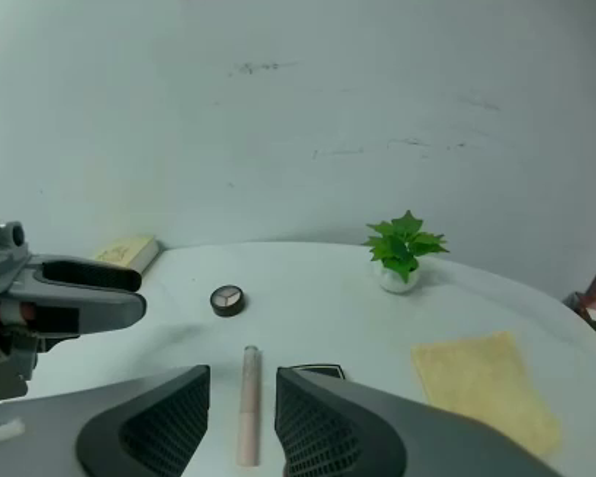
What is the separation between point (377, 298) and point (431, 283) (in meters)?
0.102

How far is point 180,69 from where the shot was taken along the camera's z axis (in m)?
0.291

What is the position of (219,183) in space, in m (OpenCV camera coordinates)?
(-0.142, -0.107, 0.395)

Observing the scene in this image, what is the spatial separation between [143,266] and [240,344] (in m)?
0.287

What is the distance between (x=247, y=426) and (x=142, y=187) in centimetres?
44.9

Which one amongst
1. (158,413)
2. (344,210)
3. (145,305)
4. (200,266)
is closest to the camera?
(158,413)

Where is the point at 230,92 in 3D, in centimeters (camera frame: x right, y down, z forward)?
(-10.0, -24.3, 32.4)

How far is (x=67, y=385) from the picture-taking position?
0.498 feet

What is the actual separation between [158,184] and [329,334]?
405mm

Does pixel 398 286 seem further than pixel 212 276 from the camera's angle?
No

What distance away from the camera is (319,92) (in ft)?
1.117

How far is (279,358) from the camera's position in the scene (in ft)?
0.754

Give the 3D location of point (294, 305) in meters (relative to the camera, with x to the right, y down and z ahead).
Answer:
(-0.003, 0.094, 0.303)

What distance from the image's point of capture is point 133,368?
0.647 feet

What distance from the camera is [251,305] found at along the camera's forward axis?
302mm

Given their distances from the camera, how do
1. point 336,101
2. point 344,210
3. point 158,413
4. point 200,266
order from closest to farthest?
1. point 158,413
2. point 336,101
3. point 200,266
4. point 344,210

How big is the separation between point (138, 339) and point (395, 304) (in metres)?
0.369

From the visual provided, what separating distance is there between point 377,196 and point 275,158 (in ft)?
0.678

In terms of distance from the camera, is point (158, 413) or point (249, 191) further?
point (249, 191)

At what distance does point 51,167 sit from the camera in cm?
31.1

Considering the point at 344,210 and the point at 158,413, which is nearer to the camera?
the point at 158,413

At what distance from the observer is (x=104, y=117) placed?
298mm

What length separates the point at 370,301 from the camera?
0.307 meters
